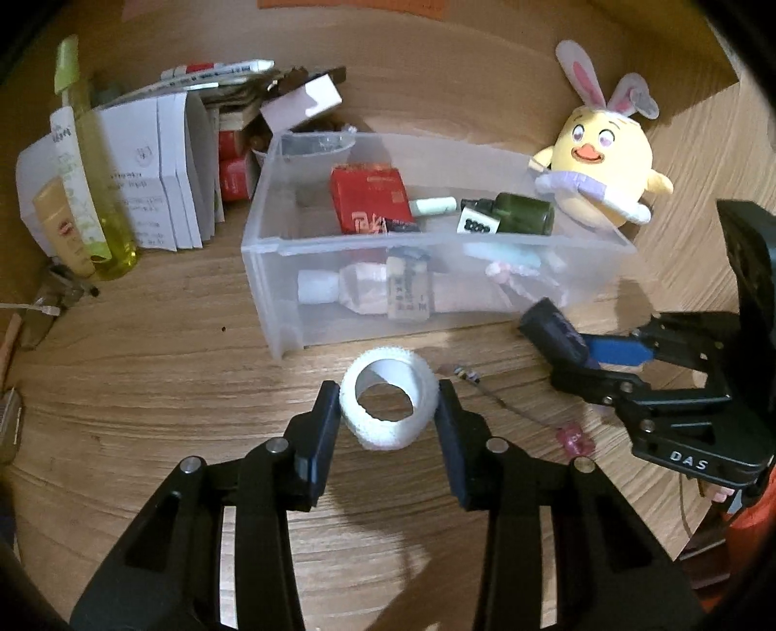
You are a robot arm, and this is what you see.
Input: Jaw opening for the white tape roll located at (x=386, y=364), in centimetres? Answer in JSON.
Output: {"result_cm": 3.9}
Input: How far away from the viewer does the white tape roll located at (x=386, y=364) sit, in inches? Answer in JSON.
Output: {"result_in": 4.7}
